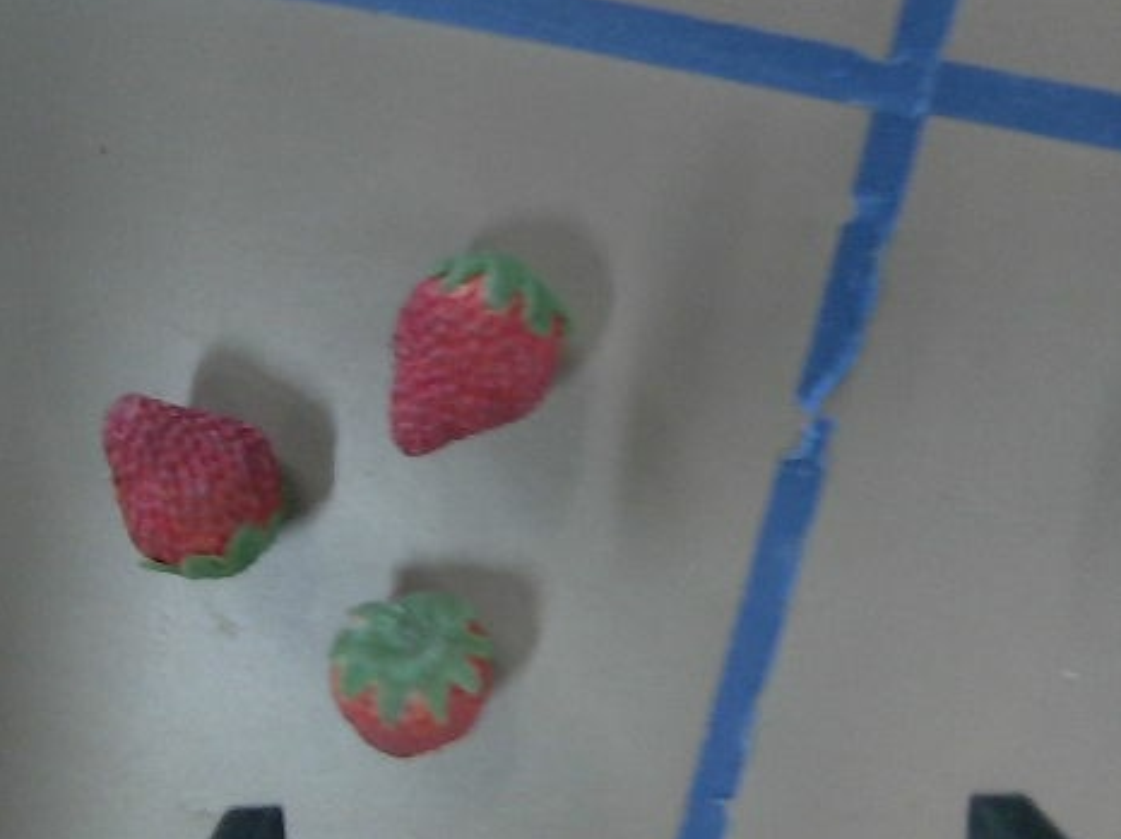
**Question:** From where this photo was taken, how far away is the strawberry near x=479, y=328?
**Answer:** 19.3 cm.

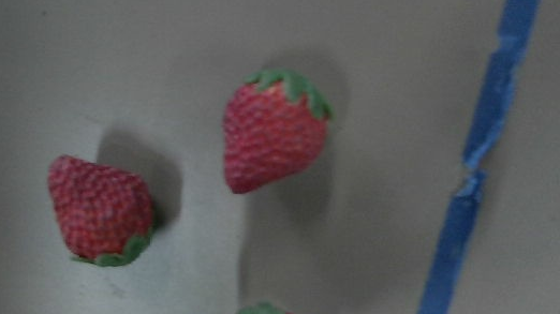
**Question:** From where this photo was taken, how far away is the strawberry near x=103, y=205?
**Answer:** 14.9 cm.

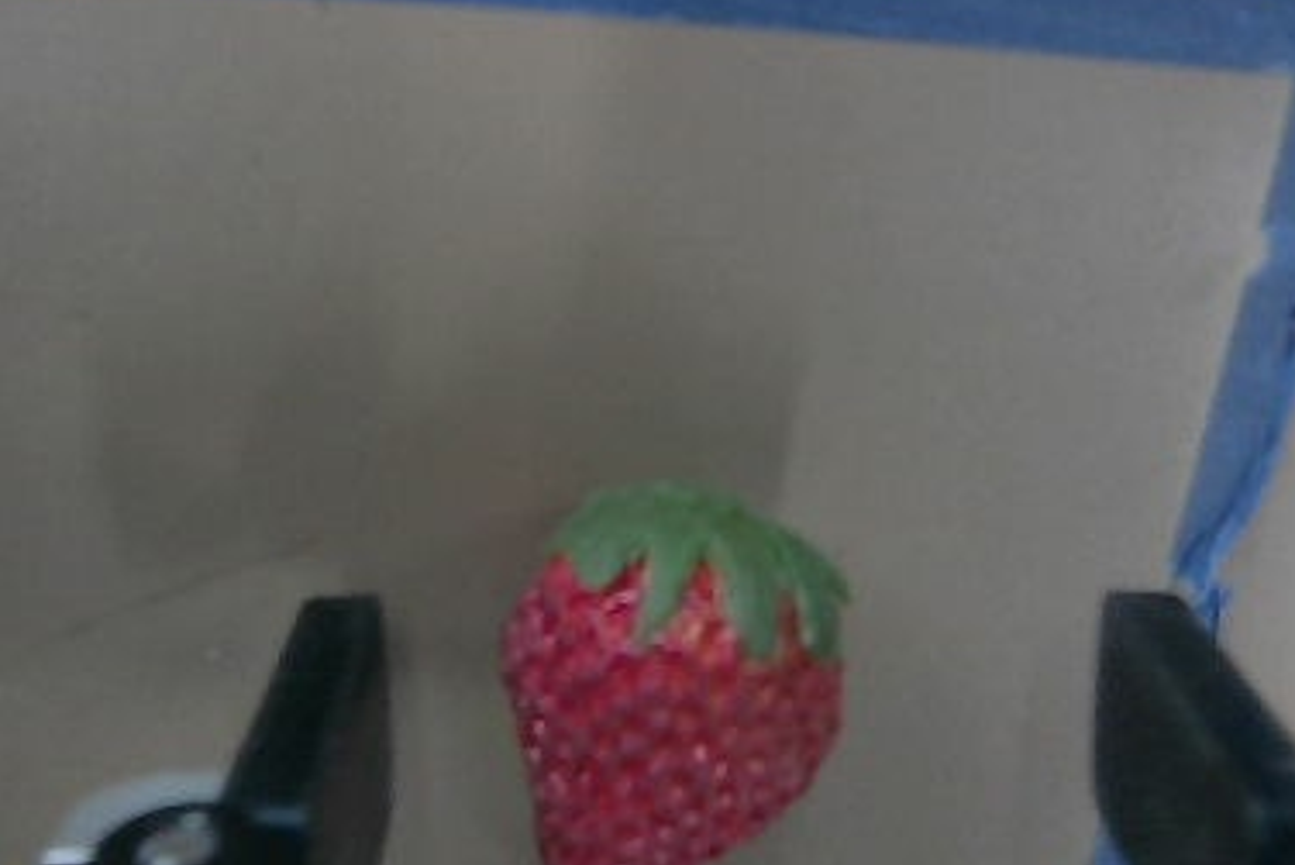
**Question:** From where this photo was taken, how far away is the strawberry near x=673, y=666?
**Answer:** 13.4 cm.

